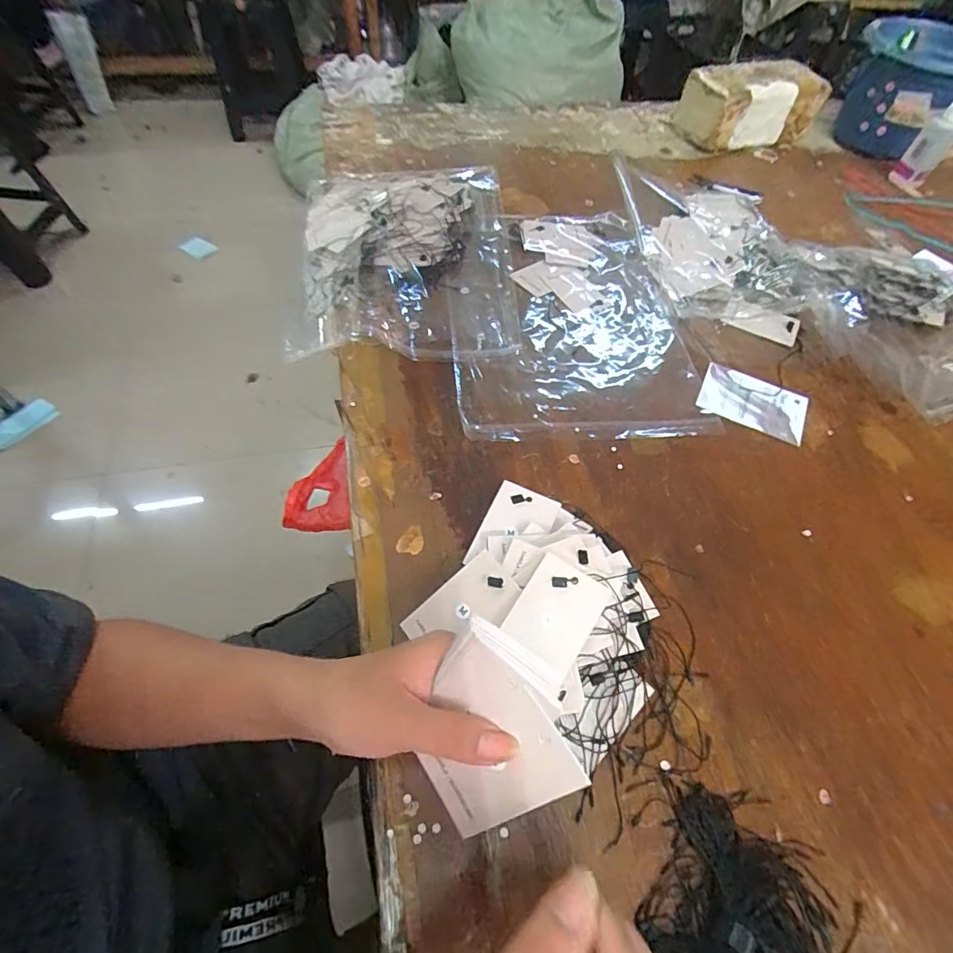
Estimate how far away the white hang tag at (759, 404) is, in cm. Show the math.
Edge pixels: (701, 385), (805, 422)
Actual span ≈ 11.1 cm
Span in pixels = sqrt((805 - 701)^2 + (422 - 385)^2) = 110 px
Focal length ≈ 490 px
Depth = focal length * actual span / span in pixels = 490 * 11.1 / 110 = 49.4 cm
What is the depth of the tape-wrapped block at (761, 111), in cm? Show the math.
Edge pixels: (674, 111), (829, 96)
Actual span ≈ 24.4 cm
Span in pixels = sqrt((829 - 674)^2 + (111 - 96)^2) = 156 px
Depth = focal length * actual span / span in pixels = 490 * 24.4 / 156 = 76.6 cm
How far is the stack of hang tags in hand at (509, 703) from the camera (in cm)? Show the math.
Edge pixels: (470, 618), (551, 803)
Actual span ≈ 9.9 cm
Span in pixels = sqrt((551 - 470)^2 + (803 - 618)^2) = 202 px
Depth = focal length * actual span / span in pixels = 490 * 9.9 / 202 = 24.0 cm
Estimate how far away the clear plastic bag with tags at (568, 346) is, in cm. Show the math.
Edge pixels: (455, 381), (701, 381)
Actual span ≈ 27.2 cm
Span in pixels = 701 - 455 = 246 px
Depth = focal length * actual span / span in pixels = 490 * 27.2 / 246 = 54.2 cm
